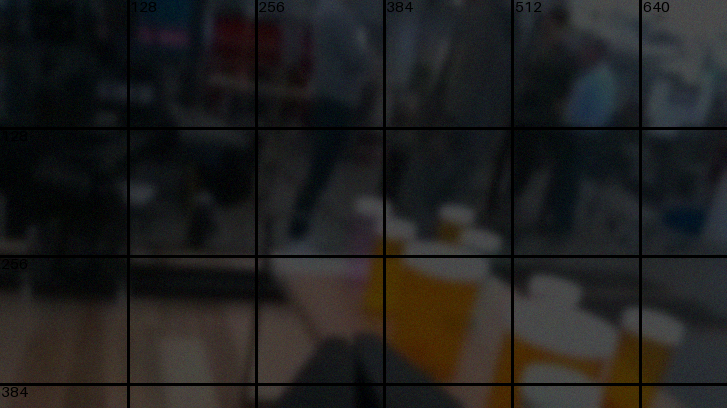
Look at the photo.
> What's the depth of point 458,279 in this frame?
0.32 meters
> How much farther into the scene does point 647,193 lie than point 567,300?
4.80 meters
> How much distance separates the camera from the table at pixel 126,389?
0.52 meters
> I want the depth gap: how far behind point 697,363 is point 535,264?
1.17 meters
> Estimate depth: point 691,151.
5.06 meters
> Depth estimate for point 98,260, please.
0.71 meters
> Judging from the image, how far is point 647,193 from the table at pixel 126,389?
5.21 meters
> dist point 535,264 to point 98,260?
3.89 meters
